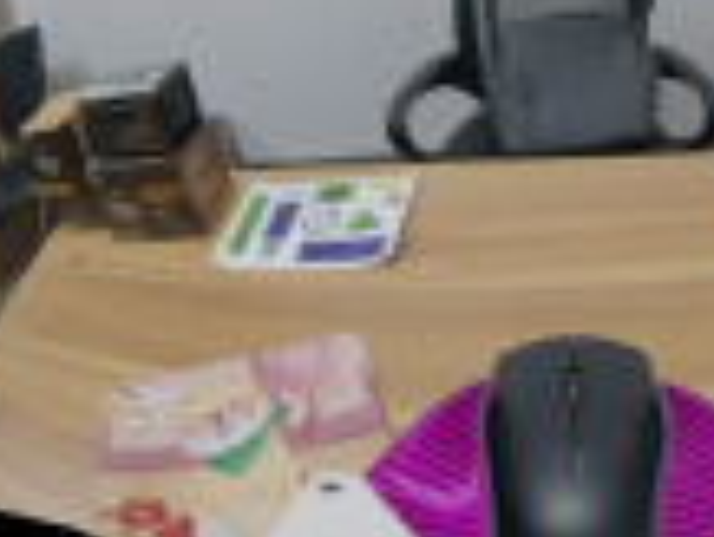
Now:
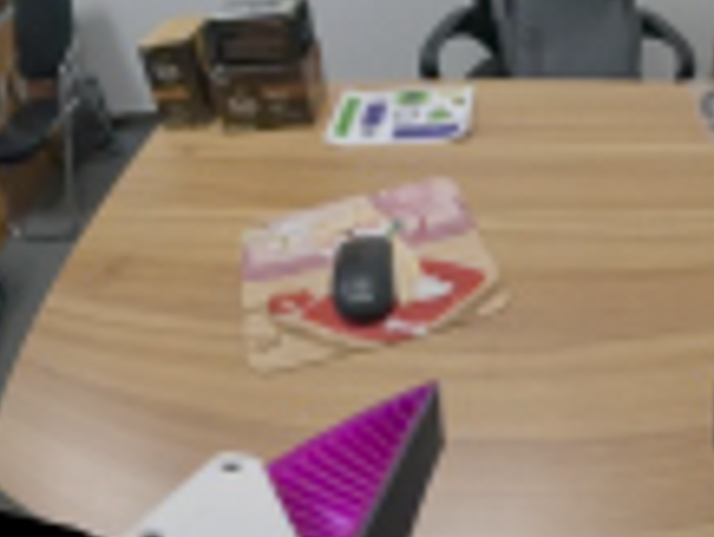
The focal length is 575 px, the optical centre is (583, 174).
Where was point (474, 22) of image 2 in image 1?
[458, 70]
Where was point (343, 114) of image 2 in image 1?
[245, 220]
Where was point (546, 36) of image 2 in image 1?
[540, 84]
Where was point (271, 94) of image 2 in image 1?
[151, 197]
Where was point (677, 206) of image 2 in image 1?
[708, 376]
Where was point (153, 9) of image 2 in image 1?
[127, 62]
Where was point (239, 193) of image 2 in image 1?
[111, 333]
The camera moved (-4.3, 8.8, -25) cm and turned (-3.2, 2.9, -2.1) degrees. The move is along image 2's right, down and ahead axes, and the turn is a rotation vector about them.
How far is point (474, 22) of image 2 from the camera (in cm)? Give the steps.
Match in image 1: (458, 70)
Lens distortion: small
Without the rotation = (458, 70) rotated by (3.2, -2.9, 2.1) degrees = (430, 30)
Disparity in x = 430 − 474 = -44 px
Pixels from centre = 430 − 583 = -153 px
Depth = (focal length × move right − pixels from centre × move ahead) ÷ disparity = (575 × (-4.3) − (-153) × (-25)) ÷ (-44) = (-2472.5 − 3825) ÷ (-44) = -6297.5 ÷ (-44) = 143.1 cm
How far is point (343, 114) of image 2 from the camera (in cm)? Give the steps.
Match in image 1: (245, 220)
Lens distortion: too large to triangulate
Estimated depth ≈ 76.0 cm
